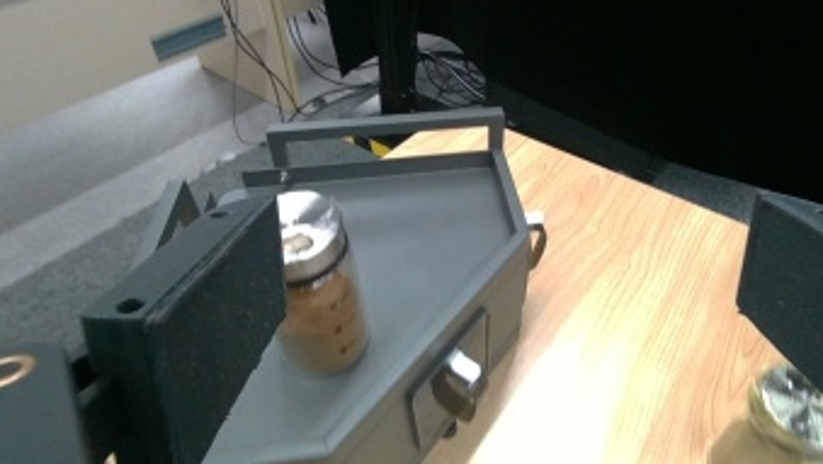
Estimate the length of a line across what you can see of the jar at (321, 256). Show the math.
Physical size ≈ 12.5 cm
Edges: (319, 194), (325, 371)
Apparent size = √((325 - 319)² + (371 - 194)²) = 177 px
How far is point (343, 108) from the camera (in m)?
2.19
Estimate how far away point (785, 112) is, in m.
0.90
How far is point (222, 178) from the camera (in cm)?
191.1
